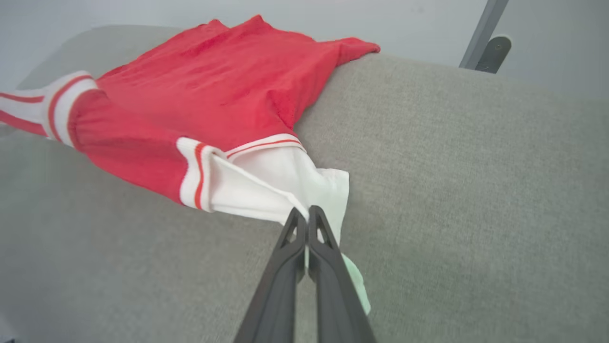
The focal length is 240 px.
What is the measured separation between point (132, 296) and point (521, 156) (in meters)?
0.386

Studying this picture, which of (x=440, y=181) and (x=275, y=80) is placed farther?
(x=275, y=80)

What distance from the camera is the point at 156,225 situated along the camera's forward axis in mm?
236

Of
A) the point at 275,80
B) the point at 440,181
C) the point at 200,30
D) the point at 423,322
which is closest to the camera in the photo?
the point at 423,322

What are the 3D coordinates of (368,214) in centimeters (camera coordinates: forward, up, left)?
(20.7, -3.7, -5.8)

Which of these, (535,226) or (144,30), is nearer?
(535,226)

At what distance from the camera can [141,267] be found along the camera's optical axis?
0.730 feet

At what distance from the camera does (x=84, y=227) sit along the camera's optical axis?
25.2 cm

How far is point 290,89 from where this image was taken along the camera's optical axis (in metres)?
0.255

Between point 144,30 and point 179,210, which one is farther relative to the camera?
point 144,30

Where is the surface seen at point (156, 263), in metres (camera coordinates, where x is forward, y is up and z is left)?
(0.220, -0.087, 0.138)

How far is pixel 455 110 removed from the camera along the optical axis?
249 millimetres

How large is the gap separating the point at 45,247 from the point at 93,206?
0.074 meters

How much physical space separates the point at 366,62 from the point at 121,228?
346 mm

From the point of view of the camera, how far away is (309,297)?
0.186 metres

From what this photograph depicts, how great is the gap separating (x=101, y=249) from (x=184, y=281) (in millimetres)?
107

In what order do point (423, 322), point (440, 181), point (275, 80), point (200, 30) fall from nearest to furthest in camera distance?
point (423, 322) → point (440, 181) → point (275, 80) → point (200, 30)

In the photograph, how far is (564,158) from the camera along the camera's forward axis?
0.209m

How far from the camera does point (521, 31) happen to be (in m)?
0.425

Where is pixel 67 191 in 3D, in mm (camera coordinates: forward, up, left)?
(278, -24, 286)

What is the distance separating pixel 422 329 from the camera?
16.7 centimetres

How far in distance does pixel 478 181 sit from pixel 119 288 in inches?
13.70

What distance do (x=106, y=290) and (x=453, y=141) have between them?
369mm
